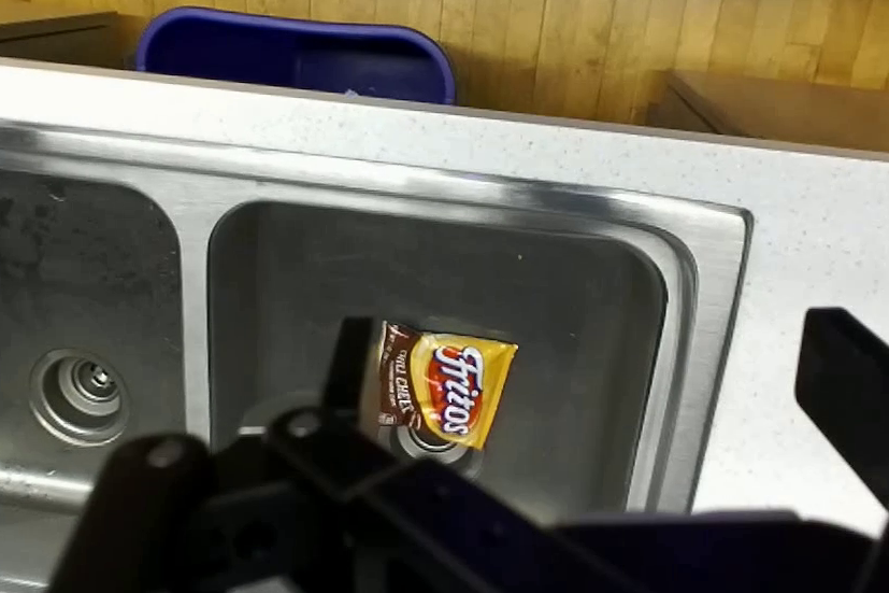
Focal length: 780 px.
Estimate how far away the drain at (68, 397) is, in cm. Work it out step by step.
Actual span ≈ 9.7 cm
Edge pixels: (31, 397), (126, 397)
Span in the image = 126 - 31 = 95 px
Depth = focal length * actual span / span in the image = 780 * 9.7 / 95 = 79.6 cm
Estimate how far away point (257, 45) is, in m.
0.976
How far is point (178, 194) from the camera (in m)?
0.608
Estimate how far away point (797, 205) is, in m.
0.548
